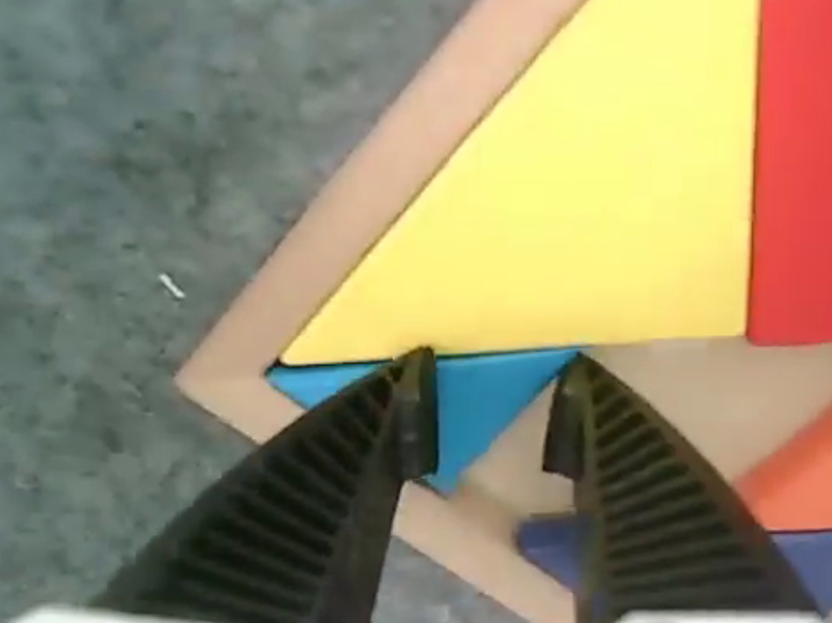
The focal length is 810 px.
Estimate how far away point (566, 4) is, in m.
0.108
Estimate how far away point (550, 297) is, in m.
0.124
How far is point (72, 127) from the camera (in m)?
0.116
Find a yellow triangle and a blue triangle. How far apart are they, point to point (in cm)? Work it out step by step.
Yellow triangle: pixel (588, 218), depth ≈ 11.9 cm
Blue triangle: pixel (484, 388), depth ≈ 12.9 cm
Difference across the image ≈ 3.1 cm
Depth difference = 12.9 − 11.9 = 1.0 cm
Total distance = √(difference across the image² + depth difference²) = √(3.1² + 1.0²) = 3.3 cm
